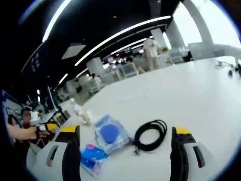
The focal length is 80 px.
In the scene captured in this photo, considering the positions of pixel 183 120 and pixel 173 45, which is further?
pixel 173 45

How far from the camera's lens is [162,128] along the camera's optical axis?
8.68 inches

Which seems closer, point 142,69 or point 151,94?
point 151,94

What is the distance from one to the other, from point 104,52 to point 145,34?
337.7cm

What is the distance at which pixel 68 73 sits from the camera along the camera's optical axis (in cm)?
464.1

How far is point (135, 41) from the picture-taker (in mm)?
4819

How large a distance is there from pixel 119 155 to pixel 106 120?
20.6 centimetres

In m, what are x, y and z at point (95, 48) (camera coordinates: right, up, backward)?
(-1.660, 2.495, -3.808)

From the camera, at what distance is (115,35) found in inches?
132.13

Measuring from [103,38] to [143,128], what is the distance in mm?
4509

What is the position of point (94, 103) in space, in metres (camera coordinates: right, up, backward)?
(-0.285, -0.113, -0.723)

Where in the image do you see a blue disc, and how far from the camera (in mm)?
(109, 132), 287 mm

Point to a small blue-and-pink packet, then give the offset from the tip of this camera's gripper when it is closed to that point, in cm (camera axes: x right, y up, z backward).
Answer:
(91, 154), offset (-13.0, -17.2, -7.6)

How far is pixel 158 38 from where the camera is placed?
4110mm

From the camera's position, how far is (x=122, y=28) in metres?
3.064

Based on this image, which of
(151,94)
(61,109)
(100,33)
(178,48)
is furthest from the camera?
(100,33)

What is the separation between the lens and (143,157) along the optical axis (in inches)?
6.18

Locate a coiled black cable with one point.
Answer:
[150, 135]

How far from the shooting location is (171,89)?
1.310ft

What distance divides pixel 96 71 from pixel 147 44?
14.771ft
